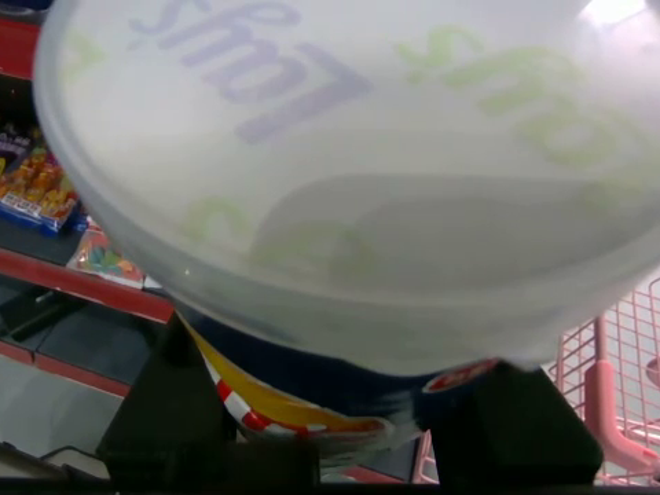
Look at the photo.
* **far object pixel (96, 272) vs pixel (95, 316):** Pixel (95, 316).
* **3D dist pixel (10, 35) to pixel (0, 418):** 99.1 cm.
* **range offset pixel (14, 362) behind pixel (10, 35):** 68.9 cm.
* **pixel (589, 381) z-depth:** 42.1 cm.
